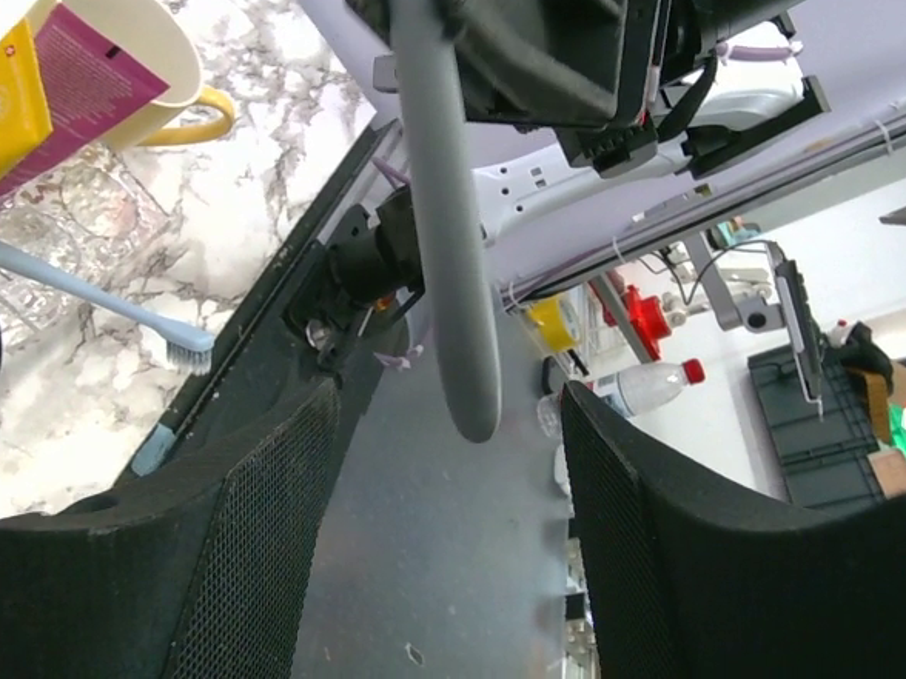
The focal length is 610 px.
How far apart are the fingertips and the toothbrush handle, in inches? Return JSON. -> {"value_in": 7.5}
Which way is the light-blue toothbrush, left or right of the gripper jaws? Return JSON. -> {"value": "left"}
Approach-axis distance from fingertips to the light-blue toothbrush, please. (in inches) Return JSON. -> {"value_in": 2.4}
